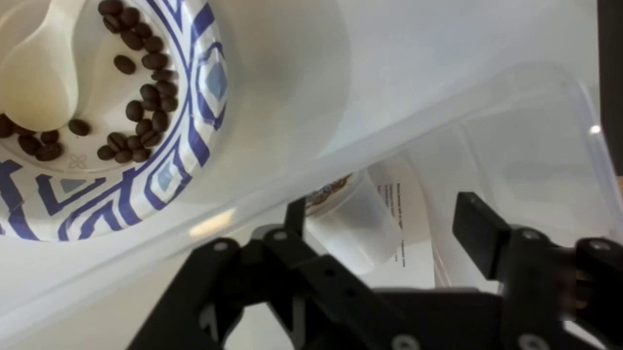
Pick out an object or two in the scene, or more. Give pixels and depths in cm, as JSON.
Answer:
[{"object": "small cup-shaped pod", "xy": [357, 226], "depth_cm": 18.1}]

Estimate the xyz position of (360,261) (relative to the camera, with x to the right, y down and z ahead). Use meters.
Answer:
(0.024, 0.045, 0.188)

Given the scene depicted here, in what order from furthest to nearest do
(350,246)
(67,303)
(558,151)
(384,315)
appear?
(558,151), (67,303), (350,246), (384,315)

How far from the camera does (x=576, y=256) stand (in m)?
0.116

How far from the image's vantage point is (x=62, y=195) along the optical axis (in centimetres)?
18.1

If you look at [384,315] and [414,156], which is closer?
[384,315]

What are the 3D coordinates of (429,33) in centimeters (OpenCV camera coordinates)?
(7.2, -9.0, 22.4)

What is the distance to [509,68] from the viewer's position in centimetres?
23.5

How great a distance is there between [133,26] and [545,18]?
0.254 m

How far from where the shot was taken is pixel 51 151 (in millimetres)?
193

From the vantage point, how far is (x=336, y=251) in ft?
0.615

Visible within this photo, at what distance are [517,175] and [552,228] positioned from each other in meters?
0.049

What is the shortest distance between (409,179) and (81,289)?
0.211 metres

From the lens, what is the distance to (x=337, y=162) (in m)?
0.227

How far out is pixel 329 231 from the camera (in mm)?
180

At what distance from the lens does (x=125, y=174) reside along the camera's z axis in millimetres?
197

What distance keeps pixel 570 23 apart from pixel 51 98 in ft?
1.041

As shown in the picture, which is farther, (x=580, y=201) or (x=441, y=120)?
(x=580, y=201)
